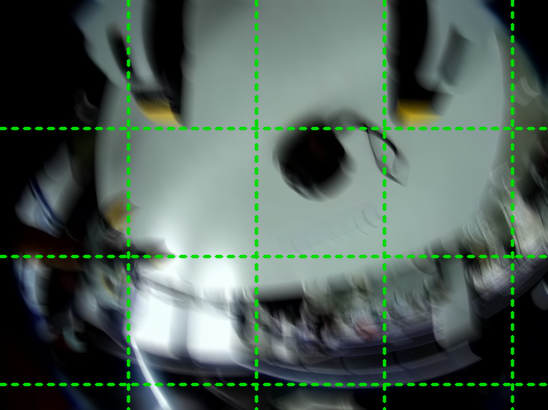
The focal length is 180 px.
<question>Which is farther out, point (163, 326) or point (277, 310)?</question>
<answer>point (163, 326)</answer>
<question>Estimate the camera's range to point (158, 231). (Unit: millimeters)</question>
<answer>513 millimetres</answer>
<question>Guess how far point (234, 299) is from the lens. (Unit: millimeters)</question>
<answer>3983 millimetres</answer>
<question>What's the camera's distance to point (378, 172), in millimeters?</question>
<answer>291 millimetres</answer>
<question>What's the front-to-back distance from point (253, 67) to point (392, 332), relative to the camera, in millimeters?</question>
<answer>4075 millimetres</answer>
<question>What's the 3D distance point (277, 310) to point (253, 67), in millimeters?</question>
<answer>1643 millimetres</answer>
